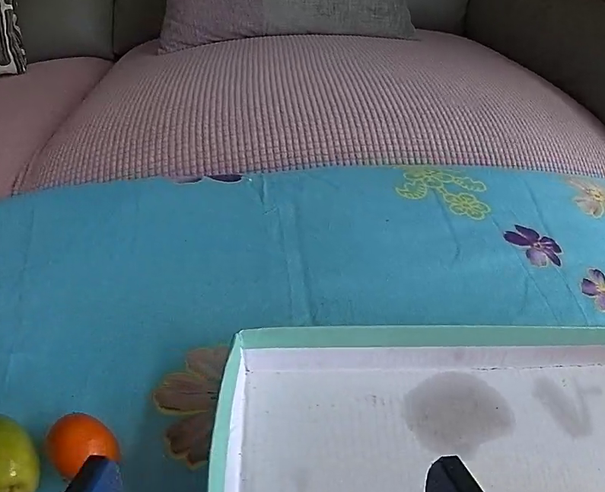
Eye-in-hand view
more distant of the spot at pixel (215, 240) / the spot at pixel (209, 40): spot at pixel (209, 40)
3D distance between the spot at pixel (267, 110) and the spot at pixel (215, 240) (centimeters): 22
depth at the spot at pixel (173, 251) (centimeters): 31
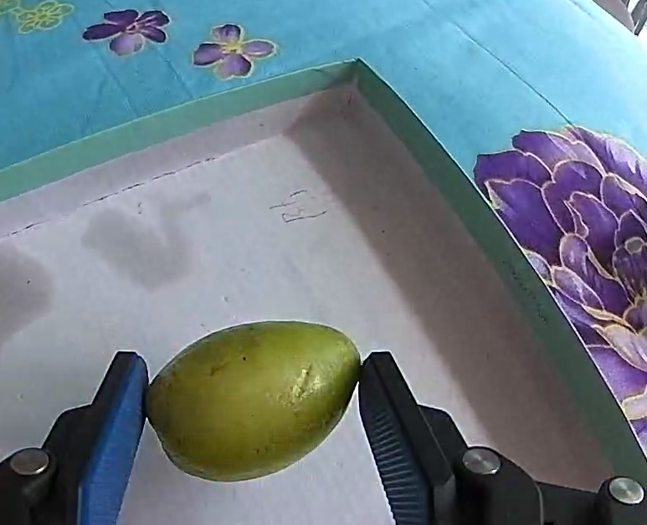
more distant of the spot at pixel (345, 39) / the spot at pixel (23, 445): spot at pixel (345, 39)
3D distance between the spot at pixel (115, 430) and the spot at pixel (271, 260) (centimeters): 10
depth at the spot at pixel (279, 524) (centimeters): 14
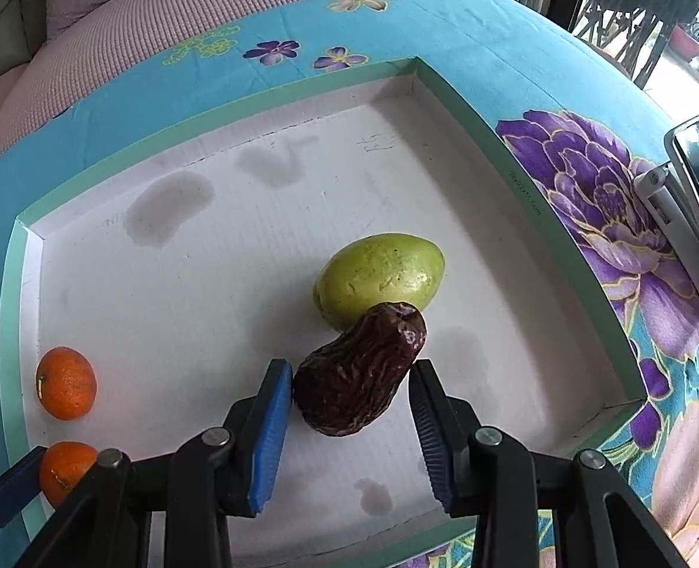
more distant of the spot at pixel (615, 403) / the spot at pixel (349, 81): spot at pixel (349, 81)
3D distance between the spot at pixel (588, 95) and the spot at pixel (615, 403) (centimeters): 24
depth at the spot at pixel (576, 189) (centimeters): 18
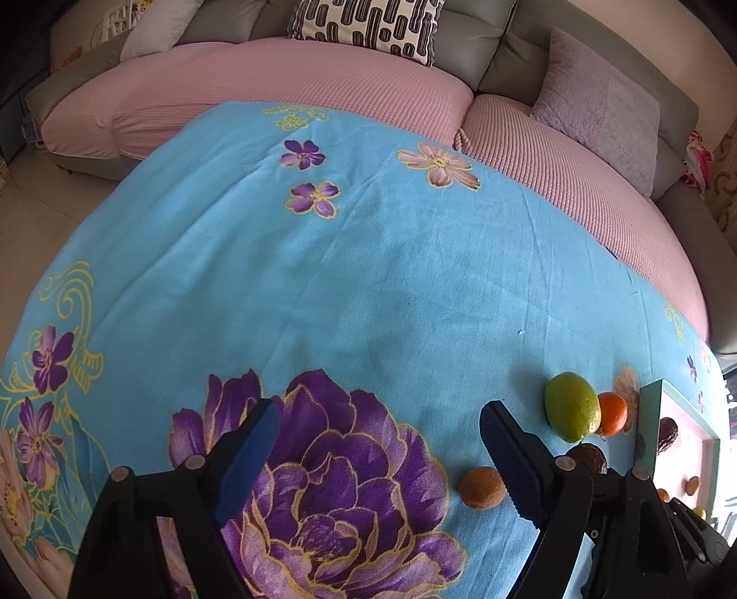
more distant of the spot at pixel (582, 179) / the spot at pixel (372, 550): spot at pixel (582, 179)
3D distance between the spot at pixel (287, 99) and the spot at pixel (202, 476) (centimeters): 46
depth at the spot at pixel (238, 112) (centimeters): 27
